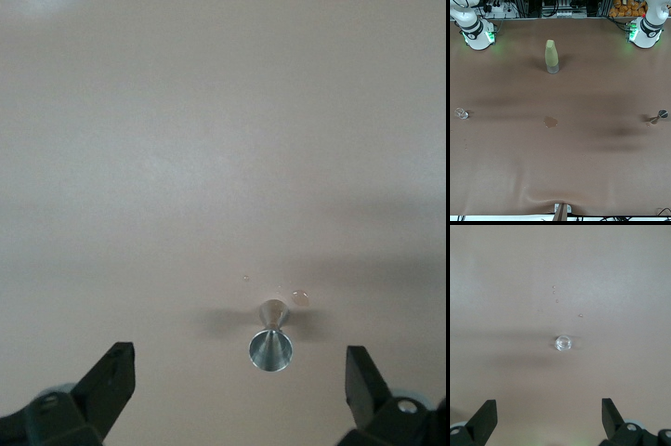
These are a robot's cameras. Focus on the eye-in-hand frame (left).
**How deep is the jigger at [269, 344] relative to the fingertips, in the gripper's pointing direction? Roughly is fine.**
9 inches

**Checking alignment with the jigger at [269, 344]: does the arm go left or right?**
right

